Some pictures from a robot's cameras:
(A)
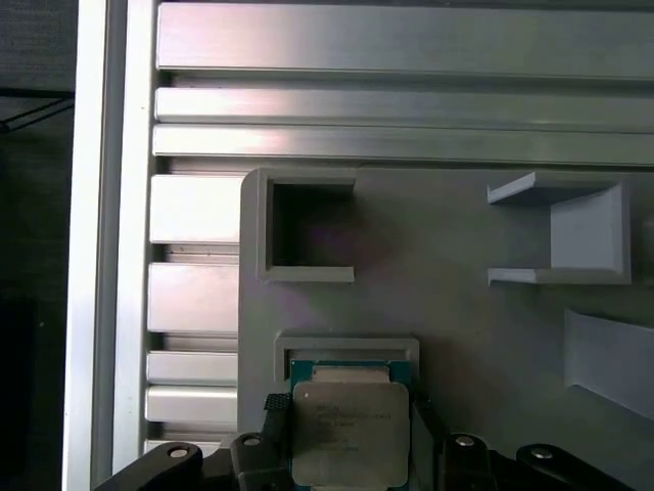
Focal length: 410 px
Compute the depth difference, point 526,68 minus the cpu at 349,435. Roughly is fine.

about 4 cm

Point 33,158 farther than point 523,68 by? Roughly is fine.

about 85 cm

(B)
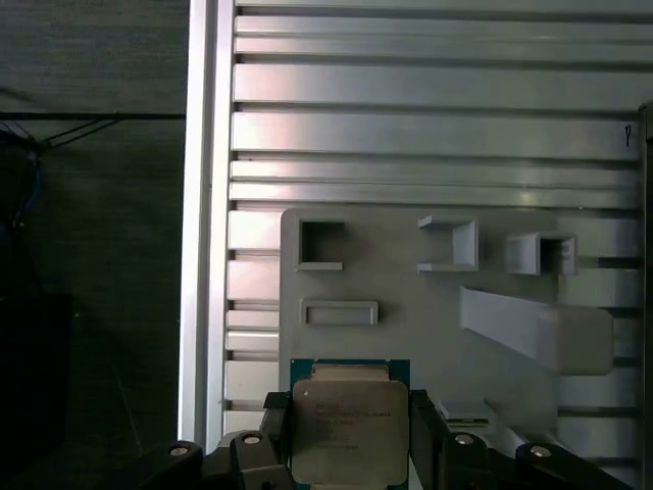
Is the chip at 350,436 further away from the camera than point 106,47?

no

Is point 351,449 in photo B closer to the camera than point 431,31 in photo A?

yes

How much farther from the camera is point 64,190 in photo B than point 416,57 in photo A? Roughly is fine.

99 cm

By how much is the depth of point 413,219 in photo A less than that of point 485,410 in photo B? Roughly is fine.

12 cm

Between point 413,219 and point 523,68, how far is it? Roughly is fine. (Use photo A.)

about 9 cm

